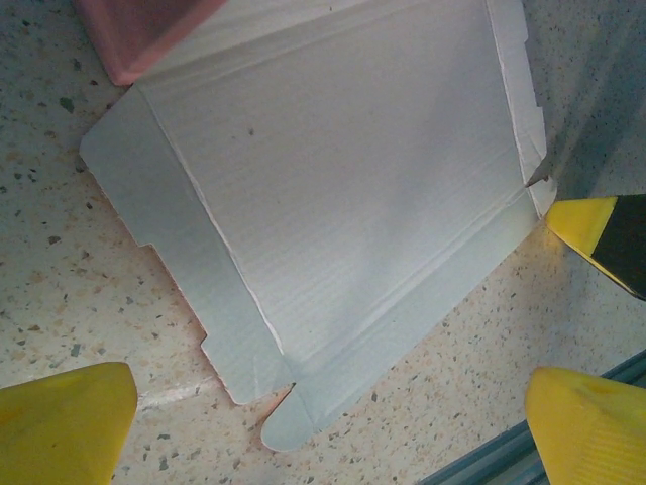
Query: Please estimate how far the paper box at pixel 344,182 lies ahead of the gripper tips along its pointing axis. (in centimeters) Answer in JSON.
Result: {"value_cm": 9.8}
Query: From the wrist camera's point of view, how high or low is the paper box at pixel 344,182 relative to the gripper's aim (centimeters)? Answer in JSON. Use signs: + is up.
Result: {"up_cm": 1.8}
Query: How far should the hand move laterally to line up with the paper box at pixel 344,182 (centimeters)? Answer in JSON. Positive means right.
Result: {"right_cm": 0.6}
